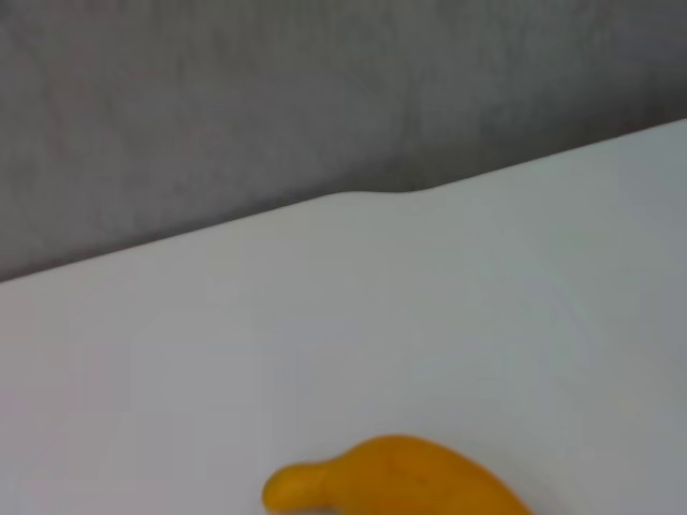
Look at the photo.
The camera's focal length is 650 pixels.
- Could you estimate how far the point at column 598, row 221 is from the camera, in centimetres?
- 33.9 centimetres.
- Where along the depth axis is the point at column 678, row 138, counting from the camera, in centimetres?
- That's 37.9 centimetres.
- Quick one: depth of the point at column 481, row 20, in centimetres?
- About 37.3 centimetres from the camera.
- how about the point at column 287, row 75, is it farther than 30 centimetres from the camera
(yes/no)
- yes
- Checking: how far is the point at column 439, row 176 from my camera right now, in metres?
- I'd estimate 0.422 metres.
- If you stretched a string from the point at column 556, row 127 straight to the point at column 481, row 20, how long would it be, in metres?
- About 0.094 metres apart.
